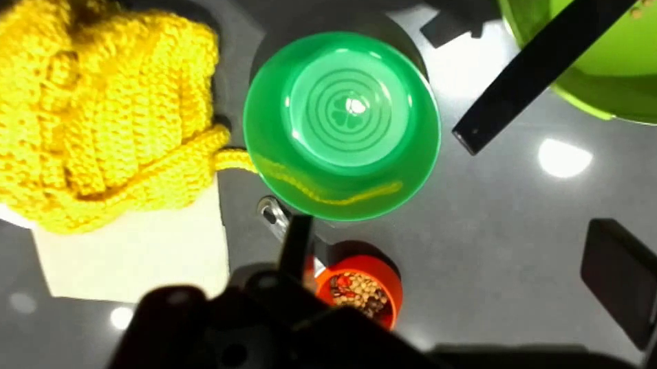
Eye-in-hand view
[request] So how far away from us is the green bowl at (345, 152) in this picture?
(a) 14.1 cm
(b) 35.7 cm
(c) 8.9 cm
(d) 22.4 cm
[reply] b
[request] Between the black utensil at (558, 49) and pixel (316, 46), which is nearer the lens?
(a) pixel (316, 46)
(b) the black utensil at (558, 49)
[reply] b
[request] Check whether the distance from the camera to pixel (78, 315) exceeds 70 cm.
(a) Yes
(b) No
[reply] b
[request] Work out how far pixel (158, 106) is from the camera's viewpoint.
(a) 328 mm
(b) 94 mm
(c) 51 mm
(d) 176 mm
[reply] a
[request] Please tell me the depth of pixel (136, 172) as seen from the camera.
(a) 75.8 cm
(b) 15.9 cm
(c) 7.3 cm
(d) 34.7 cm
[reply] d
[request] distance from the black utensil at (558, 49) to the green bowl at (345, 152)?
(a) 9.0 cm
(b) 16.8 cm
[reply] b
